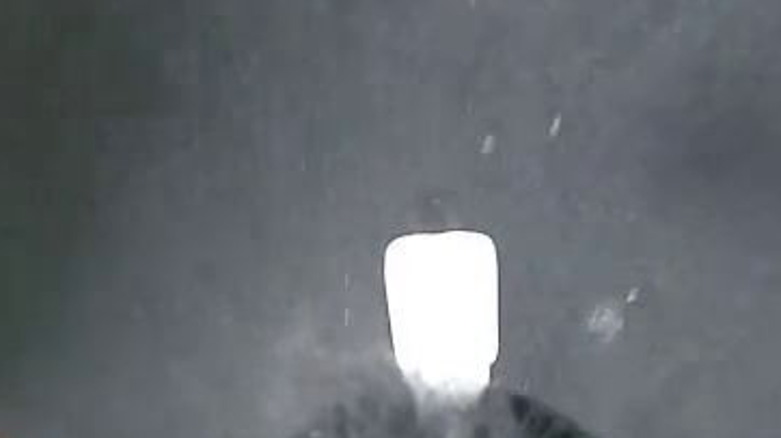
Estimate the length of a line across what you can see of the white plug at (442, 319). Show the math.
Physical span ≈ 2.1 cm
Endpoints: (442, 234), (442, 395)
Span in the image = 395 − 234 = 161 px
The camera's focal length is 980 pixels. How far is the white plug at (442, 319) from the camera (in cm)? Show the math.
Depth = focal length × physical span / span in the image = 980 × 2.1 / 161 = 12.8 cm
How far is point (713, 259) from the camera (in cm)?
20.6
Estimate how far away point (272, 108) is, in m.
0.195
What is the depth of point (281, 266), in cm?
21.3
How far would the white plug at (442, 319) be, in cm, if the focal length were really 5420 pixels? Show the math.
Depth = focal length × physical span / span in the image = 5420 × 2.1 / 161 = 70.7 cm
